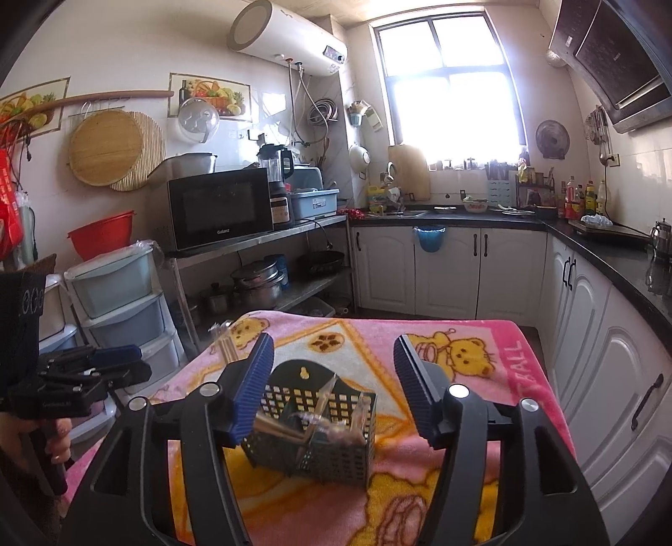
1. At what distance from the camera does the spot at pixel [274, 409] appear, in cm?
32.4
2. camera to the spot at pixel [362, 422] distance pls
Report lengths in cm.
16.9
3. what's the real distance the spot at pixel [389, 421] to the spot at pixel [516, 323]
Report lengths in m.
1.387
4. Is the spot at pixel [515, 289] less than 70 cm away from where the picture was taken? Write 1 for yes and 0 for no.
0
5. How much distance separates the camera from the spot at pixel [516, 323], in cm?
127.7
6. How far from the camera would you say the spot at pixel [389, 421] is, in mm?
359
